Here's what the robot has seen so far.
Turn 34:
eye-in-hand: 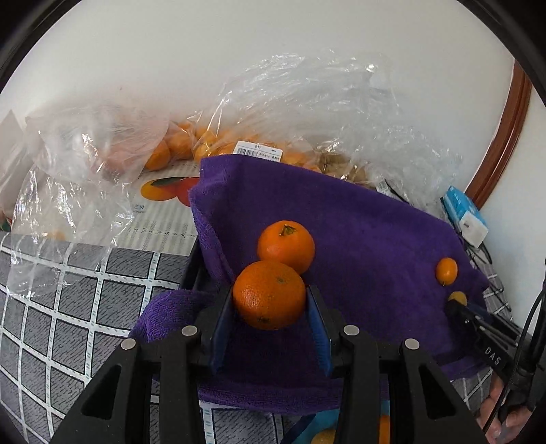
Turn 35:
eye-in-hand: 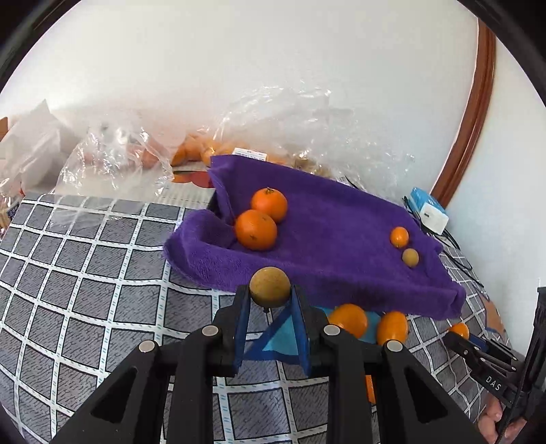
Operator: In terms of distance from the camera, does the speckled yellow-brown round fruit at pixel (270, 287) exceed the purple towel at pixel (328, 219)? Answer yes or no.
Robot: No.
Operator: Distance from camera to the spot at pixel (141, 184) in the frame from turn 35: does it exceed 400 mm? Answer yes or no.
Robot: No.
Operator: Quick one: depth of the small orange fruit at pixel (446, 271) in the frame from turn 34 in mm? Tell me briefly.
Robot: Looks like 181 mm.
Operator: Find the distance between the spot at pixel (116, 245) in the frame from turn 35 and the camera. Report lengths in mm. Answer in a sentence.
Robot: It's 159 mm away.
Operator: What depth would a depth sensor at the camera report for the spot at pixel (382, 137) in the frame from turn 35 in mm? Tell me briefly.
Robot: 427 mm, roughly.
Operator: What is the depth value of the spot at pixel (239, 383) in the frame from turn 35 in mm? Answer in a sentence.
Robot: I'd estimate 110 mm.
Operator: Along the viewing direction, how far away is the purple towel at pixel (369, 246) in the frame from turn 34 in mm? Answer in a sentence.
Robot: I'd estimate 204 mm.
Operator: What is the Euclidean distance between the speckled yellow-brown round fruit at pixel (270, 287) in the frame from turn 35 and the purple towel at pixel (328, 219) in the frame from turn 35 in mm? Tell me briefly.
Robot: Around 202 mm, point to point.
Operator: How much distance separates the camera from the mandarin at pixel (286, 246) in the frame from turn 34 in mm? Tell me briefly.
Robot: 139 mm or so.
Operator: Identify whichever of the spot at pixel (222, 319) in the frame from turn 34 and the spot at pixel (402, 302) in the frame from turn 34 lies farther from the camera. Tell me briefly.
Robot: the spot at pixel (402, 302) in the frame from turn 34
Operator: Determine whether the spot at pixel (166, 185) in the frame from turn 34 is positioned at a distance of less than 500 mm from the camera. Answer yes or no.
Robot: Yes.
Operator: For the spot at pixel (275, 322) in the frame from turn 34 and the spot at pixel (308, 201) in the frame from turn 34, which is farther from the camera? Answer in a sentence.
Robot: It's the spot at pixel (308, 201) in the frame from turn 34.
